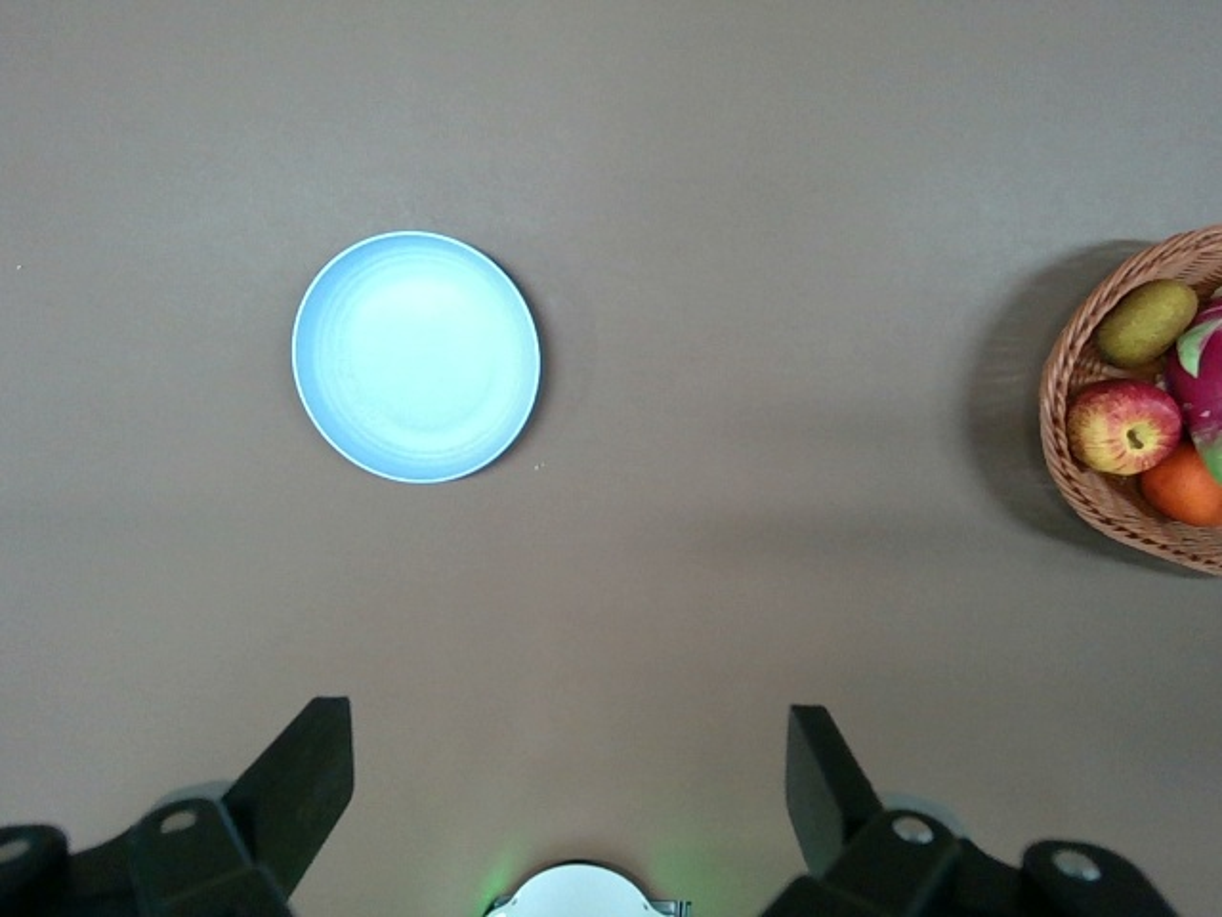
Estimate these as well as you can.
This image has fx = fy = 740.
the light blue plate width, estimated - 20 cm
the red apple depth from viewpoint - 54 cm
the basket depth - 56 cm
